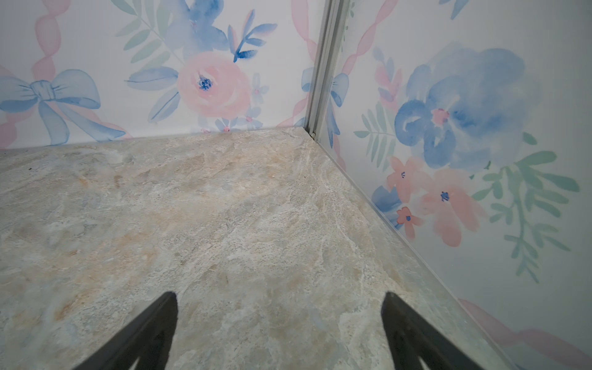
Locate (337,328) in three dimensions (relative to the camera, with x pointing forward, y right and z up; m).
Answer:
(0.206, 0.054, -0.133)

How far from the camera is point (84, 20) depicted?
312 millimetres

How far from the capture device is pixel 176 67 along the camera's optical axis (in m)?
0.386

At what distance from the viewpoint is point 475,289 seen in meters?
0.259

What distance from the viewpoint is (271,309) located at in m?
0.212

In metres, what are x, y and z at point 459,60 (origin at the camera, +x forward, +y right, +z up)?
(0.240, 0.205, 0.135)

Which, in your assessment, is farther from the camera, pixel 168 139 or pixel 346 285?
pixel 168 139

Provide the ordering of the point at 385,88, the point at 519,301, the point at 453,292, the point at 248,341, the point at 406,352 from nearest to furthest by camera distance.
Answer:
the point at 406,352, the point at 248,341, the point at 519,301, the point at 453,292, the point at 385,88

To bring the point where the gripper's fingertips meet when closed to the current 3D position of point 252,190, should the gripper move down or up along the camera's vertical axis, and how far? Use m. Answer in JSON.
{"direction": "up", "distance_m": 0.043}

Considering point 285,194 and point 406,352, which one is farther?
point 285,194

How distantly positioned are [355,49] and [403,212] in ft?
0.961

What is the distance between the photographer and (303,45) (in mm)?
439

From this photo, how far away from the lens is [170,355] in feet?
0.582

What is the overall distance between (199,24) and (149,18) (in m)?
0.076

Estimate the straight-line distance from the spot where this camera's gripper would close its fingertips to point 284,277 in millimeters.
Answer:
150

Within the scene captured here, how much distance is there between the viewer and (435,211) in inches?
11.53

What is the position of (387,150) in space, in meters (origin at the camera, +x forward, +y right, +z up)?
(0.356, 0.180, 0.056)

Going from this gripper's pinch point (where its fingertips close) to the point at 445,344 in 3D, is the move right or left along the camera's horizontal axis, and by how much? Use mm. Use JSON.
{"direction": "right", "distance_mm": 49}

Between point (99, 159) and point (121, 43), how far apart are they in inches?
7.23

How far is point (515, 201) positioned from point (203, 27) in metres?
0.493

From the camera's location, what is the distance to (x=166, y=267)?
0.231m

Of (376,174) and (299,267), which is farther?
(376,174)

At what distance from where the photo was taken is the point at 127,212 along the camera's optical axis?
0.913 feet

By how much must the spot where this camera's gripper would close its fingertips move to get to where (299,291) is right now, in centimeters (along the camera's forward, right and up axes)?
(13.3, 1.8, -5.9)

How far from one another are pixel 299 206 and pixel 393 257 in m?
0.141

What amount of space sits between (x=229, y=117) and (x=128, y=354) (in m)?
0.460

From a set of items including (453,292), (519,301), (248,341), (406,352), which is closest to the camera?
(406,352)
